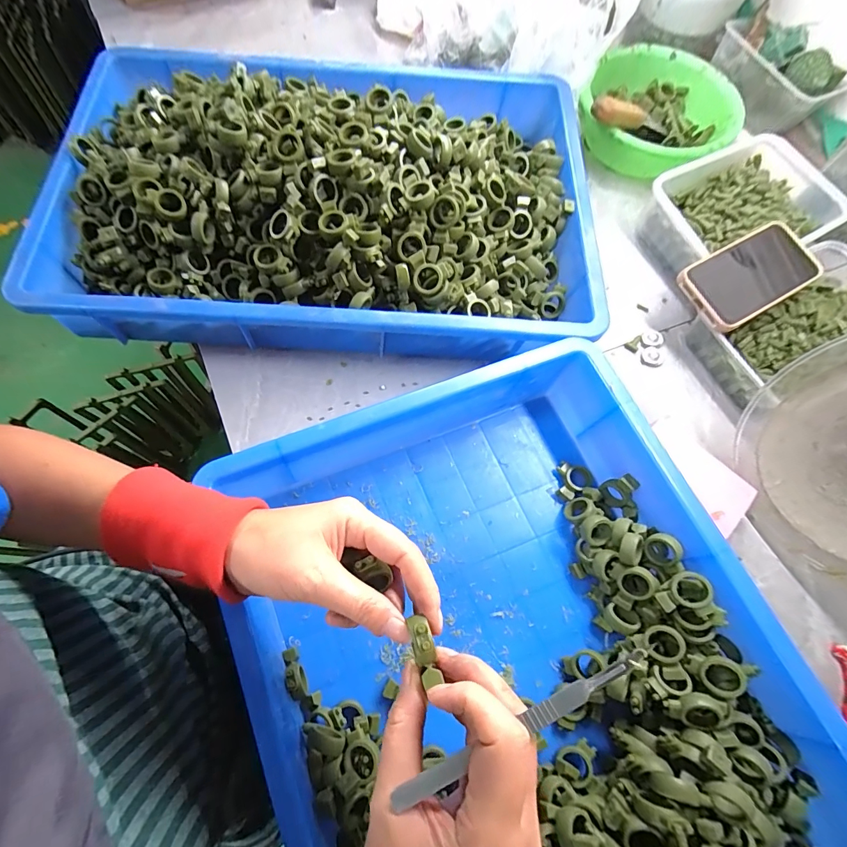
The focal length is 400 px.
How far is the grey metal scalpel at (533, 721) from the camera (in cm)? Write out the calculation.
Endpoints: (391, 809), (642, 657)
True size ~ 13.7 cm
Size in pixels = sqrt((642 - 391)**2 + (809 - 657)**2) = 293 px
Depth = focal length * true size / size in pixels = 400 * 13.7 / 293 = 18.7 cm
